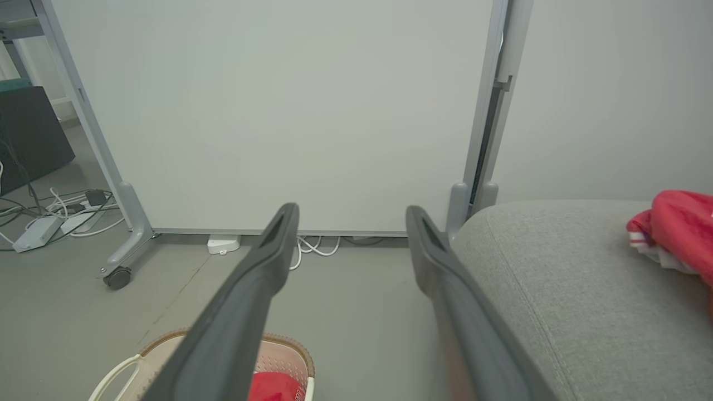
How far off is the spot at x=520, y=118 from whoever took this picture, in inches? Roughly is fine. 24 in
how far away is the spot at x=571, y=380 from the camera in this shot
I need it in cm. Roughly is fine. 20 cm
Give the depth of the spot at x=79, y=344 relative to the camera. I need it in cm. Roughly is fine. 60 cm
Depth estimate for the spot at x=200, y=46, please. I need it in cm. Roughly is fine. 59 cm
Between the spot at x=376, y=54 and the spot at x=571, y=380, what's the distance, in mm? 597 mm
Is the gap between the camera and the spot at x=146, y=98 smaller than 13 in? no
